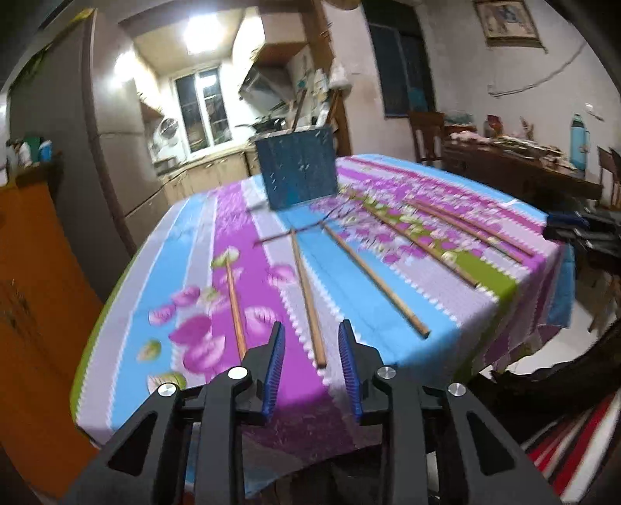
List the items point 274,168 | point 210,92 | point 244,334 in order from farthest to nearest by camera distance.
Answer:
point 210,92, point 274,168, point 244,334

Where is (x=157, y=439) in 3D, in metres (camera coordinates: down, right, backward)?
(0.047, -0.041, -0.041)

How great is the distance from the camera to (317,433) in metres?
0.152

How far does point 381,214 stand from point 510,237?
0.206 metres

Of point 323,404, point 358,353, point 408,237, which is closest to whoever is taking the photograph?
point 358,353

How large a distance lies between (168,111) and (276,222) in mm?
3621

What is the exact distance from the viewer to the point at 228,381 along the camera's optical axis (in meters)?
0.070

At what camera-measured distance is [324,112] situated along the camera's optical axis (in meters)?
1.509

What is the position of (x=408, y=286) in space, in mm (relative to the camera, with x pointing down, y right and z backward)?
(21, 93, -213)

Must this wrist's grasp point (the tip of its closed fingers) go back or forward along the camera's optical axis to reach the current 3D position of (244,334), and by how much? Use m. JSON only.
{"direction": "forward", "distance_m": 0.066}

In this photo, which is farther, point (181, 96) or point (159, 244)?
point (181, 96)

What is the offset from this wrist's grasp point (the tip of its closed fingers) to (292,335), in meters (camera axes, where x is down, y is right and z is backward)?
(0.023, -0.014, -0.059)

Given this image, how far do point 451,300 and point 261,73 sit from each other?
2.593 metres

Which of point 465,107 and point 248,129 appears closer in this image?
point 465,107

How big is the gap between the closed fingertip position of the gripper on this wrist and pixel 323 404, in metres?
0.061

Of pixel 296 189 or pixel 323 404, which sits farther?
pixel 296 189

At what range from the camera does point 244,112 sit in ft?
9.728

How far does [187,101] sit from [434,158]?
3392 millimetres

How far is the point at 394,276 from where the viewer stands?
0.229 meters

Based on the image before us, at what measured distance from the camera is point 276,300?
228 millimetres

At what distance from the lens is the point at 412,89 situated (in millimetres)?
1642

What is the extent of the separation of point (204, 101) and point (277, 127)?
1882mm

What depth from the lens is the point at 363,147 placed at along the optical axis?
5.341ft

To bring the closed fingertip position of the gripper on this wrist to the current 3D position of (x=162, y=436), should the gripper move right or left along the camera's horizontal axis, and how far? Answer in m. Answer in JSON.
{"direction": "left", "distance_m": 0.039}

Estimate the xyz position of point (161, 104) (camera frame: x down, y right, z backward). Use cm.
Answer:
(-225.3, -209.1, -231.3)

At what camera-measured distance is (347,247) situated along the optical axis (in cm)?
28.4

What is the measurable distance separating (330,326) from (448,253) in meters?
0.165
